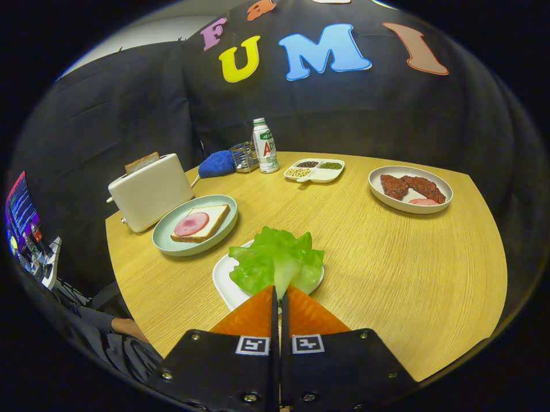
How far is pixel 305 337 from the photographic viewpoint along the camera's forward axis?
0.213ft

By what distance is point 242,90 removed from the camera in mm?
747

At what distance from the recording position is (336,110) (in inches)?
22.60

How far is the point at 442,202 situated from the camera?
0.891 feet

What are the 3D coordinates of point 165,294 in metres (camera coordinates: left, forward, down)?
(0.182, 0.234, 0.164)

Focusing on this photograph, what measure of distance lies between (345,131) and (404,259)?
57.0 centimetres

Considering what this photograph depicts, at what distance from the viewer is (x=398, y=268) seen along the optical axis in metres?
0.203

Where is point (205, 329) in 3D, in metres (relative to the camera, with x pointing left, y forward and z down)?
(0.091, 0.176, 0.178)

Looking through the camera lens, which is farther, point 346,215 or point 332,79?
point 332,79

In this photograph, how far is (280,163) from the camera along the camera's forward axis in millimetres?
692

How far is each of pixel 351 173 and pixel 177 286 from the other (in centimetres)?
52.6

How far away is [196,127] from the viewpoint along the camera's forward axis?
1141 mm

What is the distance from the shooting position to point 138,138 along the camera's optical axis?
0.901 metres

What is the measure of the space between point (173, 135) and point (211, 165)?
2.423ft

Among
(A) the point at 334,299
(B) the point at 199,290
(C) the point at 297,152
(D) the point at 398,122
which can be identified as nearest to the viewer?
(A) the point at 334,299

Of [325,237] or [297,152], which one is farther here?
[297,152]

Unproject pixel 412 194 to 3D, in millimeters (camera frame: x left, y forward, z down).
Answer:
(-295, 324, -31)

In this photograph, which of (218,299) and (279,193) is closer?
(218,299)

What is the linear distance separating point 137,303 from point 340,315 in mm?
323

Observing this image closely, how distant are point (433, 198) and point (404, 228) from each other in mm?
129

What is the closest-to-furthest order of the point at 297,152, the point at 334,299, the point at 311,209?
the point at 334,299, the point at 311,209, the point at 297,152

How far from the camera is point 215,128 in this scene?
3.380 feet

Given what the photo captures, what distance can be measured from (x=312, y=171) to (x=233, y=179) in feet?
0.923
